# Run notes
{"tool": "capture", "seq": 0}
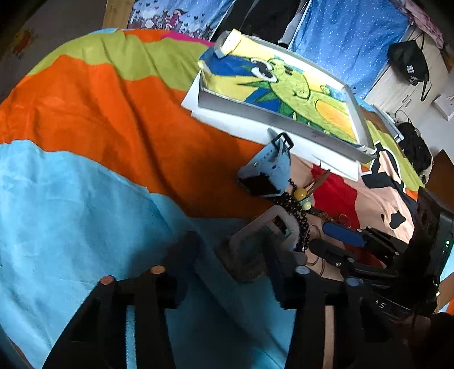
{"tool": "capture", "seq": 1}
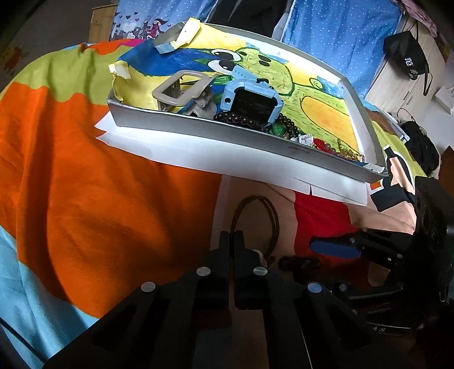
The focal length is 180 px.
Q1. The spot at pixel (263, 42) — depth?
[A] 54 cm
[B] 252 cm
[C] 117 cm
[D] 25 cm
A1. D

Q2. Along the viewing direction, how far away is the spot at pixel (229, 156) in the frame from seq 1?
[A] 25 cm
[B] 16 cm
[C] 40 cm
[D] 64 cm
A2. B

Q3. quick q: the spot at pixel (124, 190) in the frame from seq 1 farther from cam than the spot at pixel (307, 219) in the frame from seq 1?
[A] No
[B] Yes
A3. A

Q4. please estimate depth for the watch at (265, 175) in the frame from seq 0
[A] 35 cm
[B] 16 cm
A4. B

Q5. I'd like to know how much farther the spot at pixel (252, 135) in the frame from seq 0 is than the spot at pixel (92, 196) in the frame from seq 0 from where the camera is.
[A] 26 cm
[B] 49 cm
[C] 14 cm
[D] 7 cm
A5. C

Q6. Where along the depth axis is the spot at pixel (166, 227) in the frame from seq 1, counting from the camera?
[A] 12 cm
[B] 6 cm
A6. A

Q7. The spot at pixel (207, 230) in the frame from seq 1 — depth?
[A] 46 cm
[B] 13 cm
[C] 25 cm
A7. B

